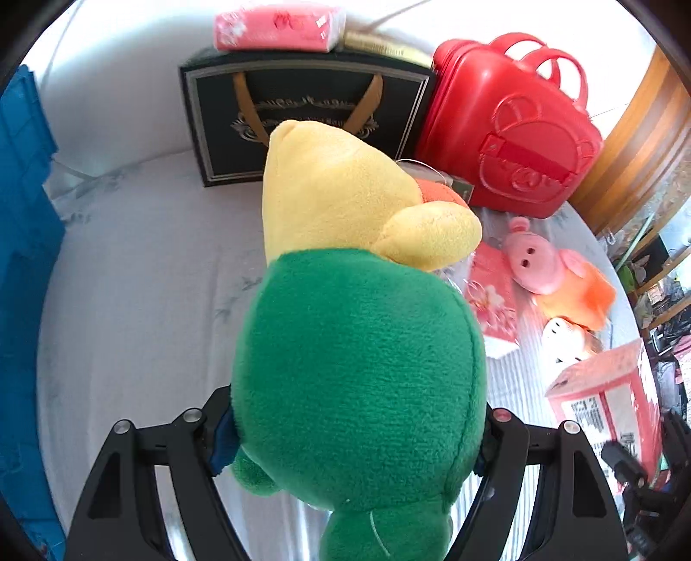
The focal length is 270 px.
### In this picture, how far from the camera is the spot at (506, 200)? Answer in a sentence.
It's 323 mm away.

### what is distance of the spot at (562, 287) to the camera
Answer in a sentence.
Its depth is about 235 mm.

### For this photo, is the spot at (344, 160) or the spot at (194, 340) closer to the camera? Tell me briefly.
The spot at (344, 160).

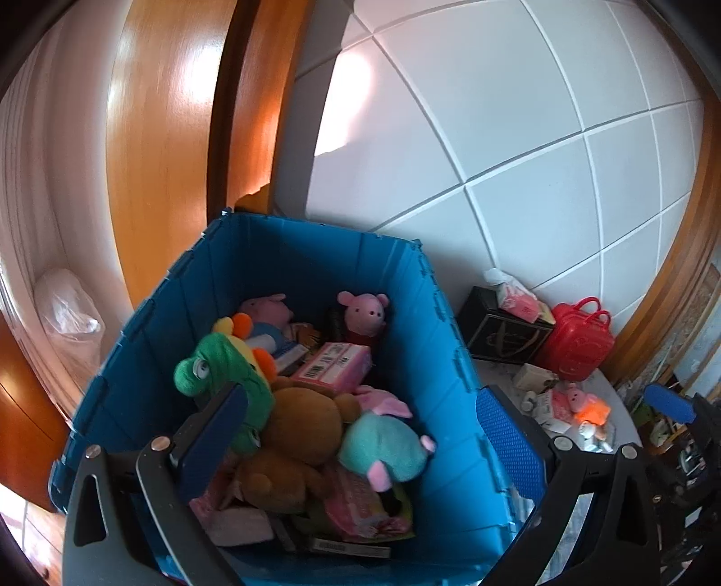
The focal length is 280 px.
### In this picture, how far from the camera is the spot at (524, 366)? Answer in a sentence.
It's 694 mm away.

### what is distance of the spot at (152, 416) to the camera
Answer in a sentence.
Its depth is about 244 mm.

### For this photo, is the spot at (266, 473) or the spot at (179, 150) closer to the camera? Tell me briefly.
The spot at (266, 473).

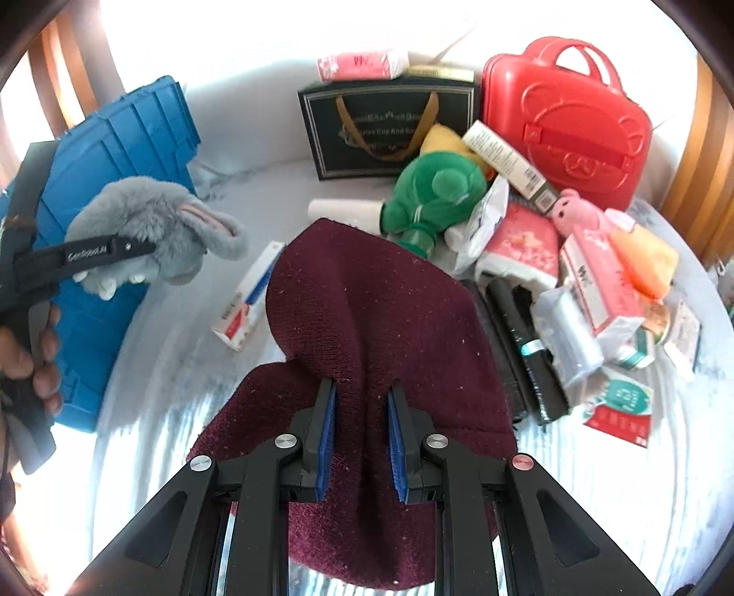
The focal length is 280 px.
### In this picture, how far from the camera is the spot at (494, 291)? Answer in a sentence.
It's 261 mm away.

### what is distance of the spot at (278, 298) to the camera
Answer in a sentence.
Its depth is about 153 mm.

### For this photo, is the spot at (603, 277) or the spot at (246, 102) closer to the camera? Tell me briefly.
The spot at (603, 277).

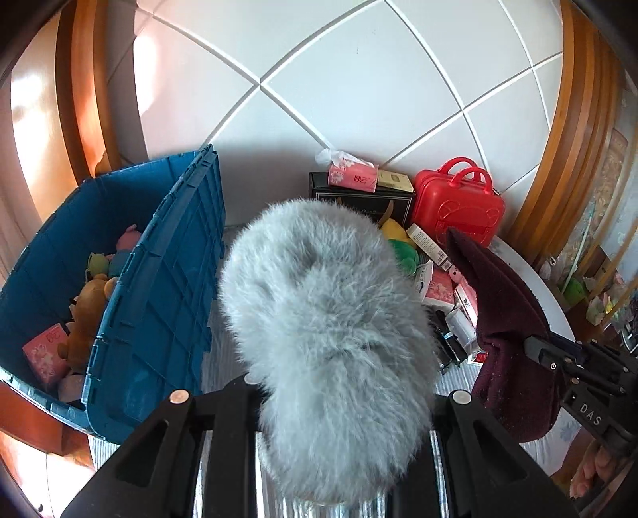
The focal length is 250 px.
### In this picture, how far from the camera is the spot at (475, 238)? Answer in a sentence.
It's 639 mm away.

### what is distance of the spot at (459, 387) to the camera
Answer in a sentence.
Its depth is about 417 mm.

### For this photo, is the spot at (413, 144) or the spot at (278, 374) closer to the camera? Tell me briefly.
The spot at (278, 374).

